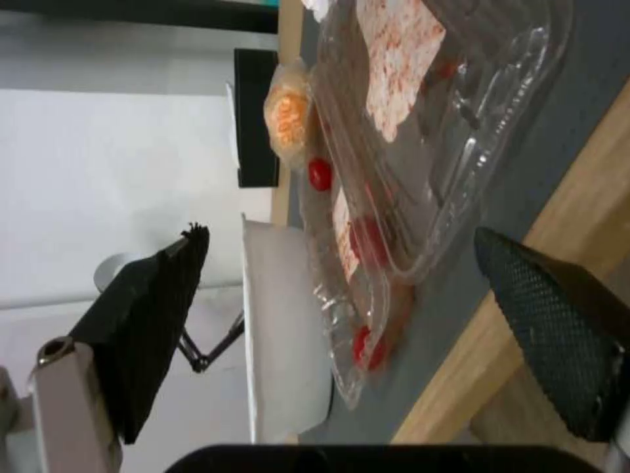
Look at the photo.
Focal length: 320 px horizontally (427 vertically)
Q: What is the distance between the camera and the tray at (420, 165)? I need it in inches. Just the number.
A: 6.9
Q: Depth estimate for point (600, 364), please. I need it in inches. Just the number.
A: 2.7
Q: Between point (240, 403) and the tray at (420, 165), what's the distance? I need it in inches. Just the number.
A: 50.3
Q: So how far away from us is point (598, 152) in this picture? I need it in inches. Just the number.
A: 3.5
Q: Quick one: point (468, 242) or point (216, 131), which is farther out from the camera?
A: point (216, 131)
